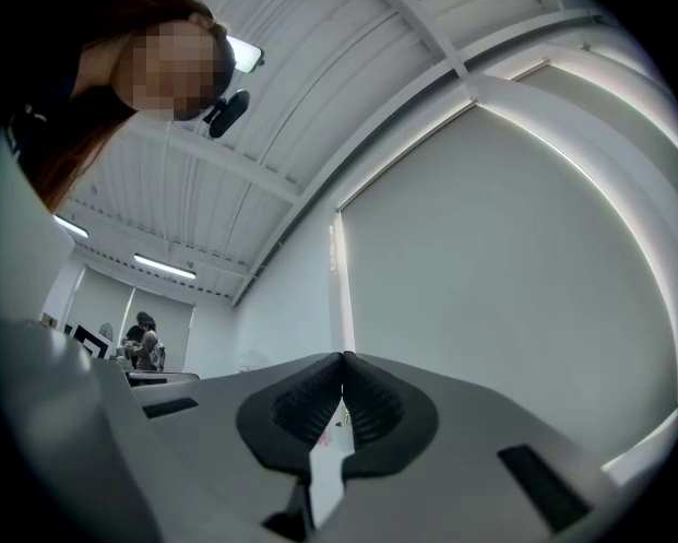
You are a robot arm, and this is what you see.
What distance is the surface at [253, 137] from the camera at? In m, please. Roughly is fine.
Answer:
Around 1.27m.
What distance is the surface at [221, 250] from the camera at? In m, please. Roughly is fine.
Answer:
Around 2.62m.
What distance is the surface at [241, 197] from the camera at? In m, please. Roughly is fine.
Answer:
Around 1.83m.
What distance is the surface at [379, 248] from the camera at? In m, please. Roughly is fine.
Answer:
Around 1.13m.
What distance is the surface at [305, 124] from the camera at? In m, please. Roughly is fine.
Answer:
Around 1.24m.
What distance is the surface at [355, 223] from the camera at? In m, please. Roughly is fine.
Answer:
Around 1.44m.
